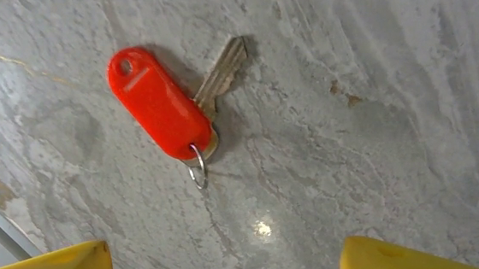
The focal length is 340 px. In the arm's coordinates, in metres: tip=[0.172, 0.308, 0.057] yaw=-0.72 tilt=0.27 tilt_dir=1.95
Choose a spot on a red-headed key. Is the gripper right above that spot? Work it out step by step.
Red-headed key: at (142, 85)
Where the gripper would land: (250, 185)
Offset right in the image ~ -0.040 m
Offset up in the image ~ 0.039 m
Image right, in the arm's axes = (cos(yaw), sin(yaw)) = (cos(-0.72), sin(-0.72)) = (0.752, -0.659)
Image up, in the arm's axes = (-sin(yaw), cos(yaw)) = (0.659, 0.752)
Move = offset right * image right + offset up * image up = -0.040 * (0.752, -0.659) + 0.039 * (0.659, 0.752) = (-0.004, 0.056) m
Target = tip + move = (0.172, 0.308) + (-0.004, 0.056) = (0.168, 0.364) m
Length of the move = sqrt((-0.004)**2 + 0.056**2) = 0.056 m
Lined up (within 0.02 m)? 0.056 >= 0.02, so no
